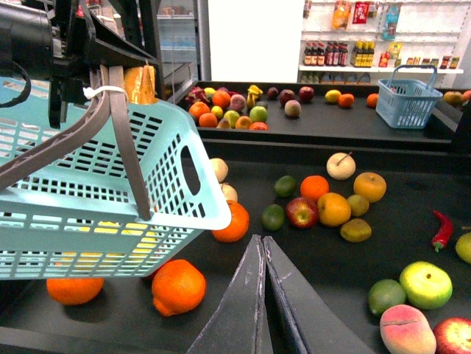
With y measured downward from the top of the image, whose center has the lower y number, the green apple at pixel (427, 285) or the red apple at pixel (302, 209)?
the red apple

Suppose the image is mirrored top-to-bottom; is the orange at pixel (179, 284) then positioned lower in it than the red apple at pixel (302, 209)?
no

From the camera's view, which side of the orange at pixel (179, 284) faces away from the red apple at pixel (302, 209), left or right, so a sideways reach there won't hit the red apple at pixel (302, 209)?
left

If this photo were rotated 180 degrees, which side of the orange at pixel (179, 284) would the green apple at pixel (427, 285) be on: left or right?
left

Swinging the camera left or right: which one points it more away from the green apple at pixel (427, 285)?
left

